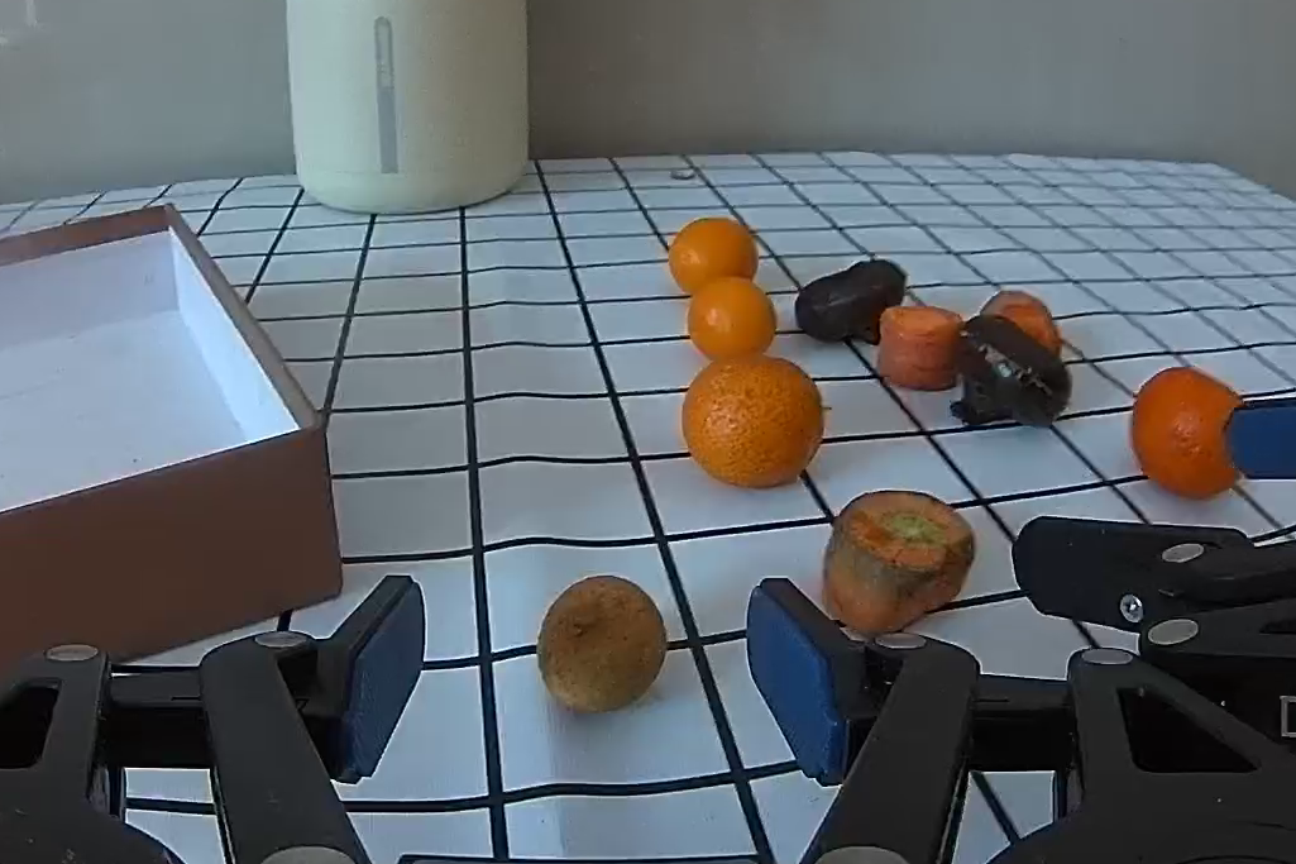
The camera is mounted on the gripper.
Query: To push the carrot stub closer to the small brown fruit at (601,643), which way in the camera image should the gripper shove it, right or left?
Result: left
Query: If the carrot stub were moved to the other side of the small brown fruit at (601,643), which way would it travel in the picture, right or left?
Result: left
